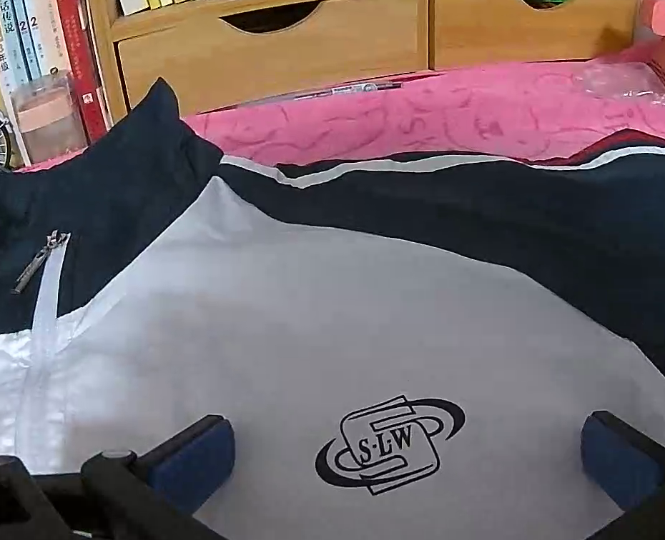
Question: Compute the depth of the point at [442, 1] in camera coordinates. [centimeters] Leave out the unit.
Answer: 38.0

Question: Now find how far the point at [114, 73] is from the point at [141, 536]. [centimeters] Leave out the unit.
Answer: 34.6

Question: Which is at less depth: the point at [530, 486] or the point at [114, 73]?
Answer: point at [530, 486]

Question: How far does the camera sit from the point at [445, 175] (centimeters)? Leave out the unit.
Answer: 24.5

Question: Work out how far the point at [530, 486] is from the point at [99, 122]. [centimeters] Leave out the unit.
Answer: 36.0

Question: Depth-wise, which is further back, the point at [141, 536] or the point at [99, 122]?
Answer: point at [99, 122]

